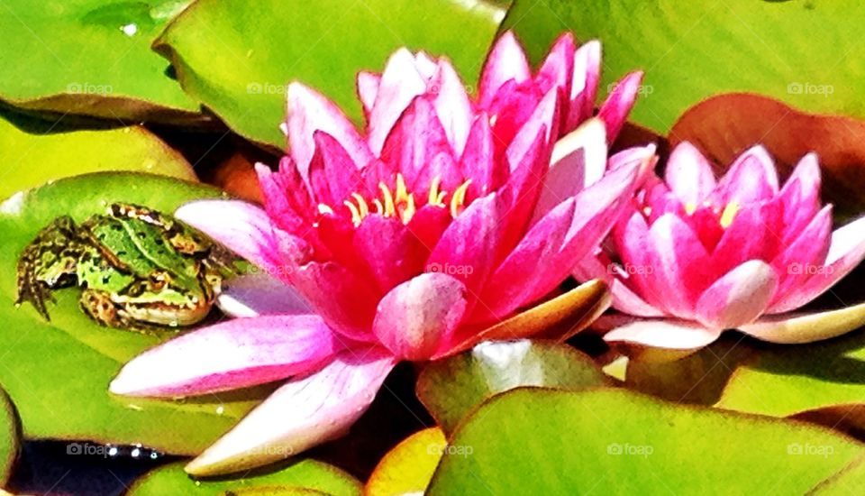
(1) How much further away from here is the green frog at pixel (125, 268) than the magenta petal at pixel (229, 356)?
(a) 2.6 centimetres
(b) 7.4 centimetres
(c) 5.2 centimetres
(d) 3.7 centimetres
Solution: (b)
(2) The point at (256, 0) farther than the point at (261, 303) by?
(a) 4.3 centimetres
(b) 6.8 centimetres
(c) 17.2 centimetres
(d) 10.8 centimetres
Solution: (b)
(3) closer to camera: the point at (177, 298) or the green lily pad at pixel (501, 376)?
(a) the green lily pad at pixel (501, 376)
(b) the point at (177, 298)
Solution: (a)
